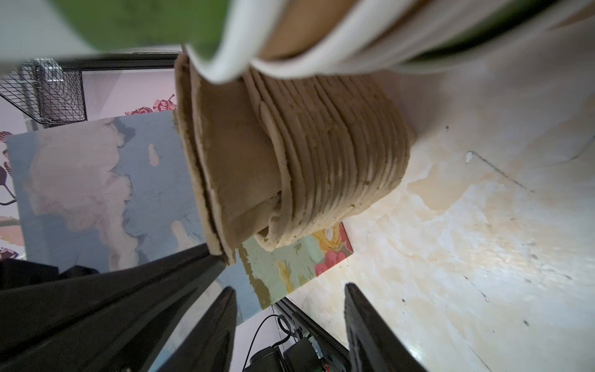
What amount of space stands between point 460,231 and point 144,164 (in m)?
0.268

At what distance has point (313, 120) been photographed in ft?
0.320

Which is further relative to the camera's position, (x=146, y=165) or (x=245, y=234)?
(x=146, y=165)

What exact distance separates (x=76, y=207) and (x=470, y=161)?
0.291 m

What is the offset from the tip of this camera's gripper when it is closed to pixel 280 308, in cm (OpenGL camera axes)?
(-2.6, -28.6, -48.5)

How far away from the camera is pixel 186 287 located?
3.87 inches

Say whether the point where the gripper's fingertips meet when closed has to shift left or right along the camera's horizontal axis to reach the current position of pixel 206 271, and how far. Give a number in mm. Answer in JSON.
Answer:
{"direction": "left", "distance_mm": 42}

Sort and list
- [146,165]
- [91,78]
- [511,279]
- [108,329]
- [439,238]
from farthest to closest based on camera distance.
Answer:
[91,78], [146,165], [439,238], [511,279], [108,329]

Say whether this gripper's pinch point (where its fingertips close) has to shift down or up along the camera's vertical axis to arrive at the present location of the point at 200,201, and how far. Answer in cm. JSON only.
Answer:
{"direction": "up", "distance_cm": 4.3}

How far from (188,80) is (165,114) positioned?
0.527 ft

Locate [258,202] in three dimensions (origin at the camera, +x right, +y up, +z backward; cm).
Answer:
(-1.3, -0.9, -8.9)

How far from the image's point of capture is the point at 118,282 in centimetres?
8.7

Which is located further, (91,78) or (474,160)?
(91,78)

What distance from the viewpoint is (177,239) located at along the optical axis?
19.0 cm

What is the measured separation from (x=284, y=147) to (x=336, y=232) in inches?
7.40

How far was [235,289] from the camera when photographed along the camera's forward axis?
0.195 m

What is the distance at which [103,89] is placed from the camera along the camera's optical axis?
0.594 m

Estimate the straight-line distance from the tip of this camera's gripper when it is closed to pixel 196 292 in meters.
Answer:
0.053

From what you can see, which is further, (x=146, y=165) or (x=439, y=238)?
(x=146, y=165)

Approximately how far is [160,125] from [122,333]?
0.600ft

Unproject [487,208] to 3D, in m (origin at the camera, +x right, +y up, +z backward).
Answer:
(0.123, -0.018, -0.130)

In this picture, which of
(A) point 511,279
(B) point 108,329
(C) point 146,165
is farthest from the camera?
(C) point 146,165

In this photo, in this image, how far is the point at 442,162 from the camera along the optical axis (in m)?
0.146

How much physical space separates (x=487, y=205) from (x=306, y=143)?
0.125m

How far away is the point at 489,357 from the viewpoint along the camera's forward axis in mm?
149

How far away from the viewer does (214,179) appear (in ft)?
0.251

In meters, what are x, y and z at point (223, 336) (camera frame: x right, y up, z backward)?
(-0.025, -0.056, -0.080)
